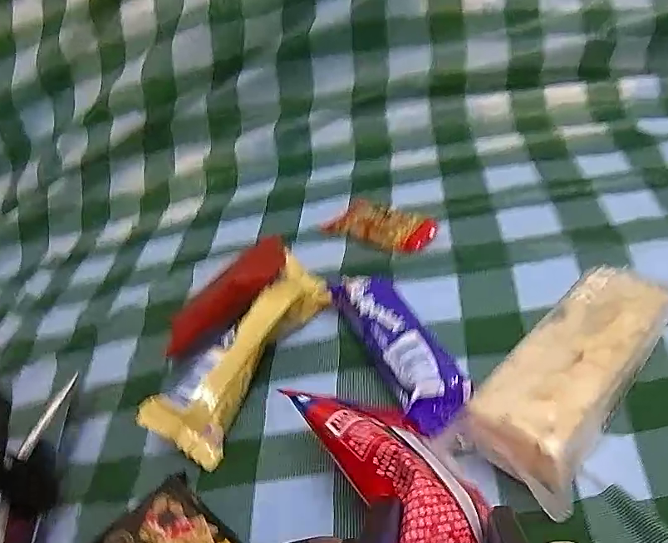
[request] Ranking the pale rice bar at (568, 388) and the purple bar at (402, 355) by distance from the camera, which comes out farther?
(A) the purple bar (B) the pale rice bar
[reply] (A) the purple bar
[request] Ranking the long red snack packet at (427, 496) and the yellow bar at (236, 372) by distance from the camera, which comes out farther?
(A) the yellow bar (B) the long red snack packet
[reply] (A) the yellow bar
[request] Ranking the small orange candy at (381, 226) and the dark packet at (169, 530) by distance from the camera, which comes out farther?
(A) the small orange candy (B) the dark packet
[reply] (A) the small orange candy
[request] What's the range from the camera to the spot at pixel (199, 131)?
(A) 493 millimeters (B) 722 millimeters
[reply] (A) 493 millimeters
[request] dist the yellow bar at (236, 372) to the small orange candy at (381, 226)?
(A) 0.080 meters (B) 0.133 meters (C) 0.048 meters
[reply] (B) 0.133 meters
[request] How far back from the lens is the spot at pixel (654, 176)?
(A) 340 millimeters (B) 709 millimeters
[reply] (A) 340 millimeters
